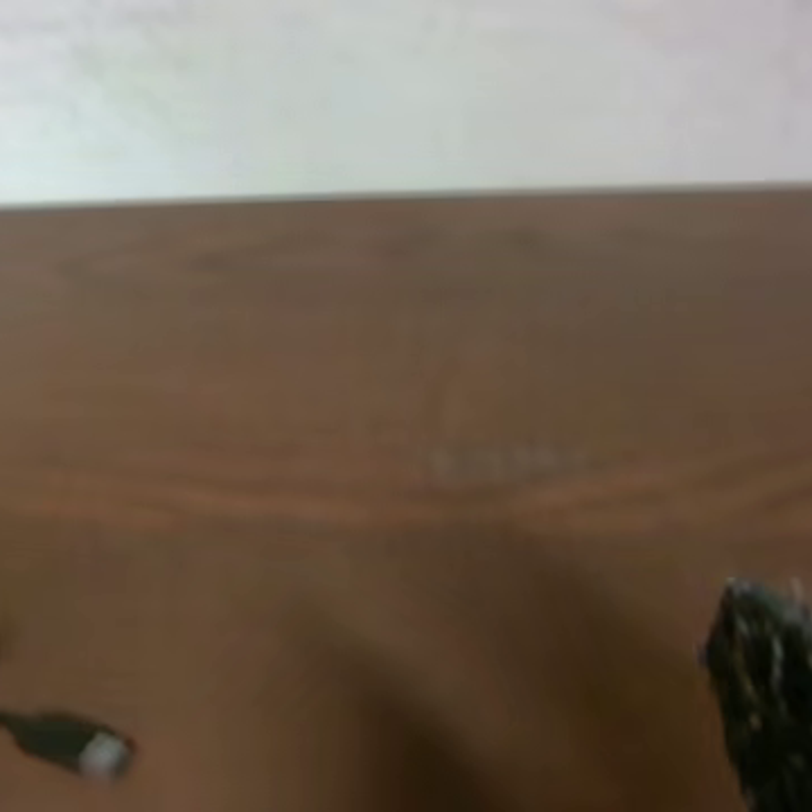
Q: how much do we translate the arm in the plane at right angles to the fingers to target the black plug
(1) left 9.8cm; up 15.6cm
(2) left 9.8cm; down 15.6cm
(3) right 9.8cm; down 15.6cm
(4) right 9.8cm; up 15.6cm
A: 2
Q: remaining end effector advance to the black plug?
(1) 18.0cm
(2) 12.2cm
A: 2
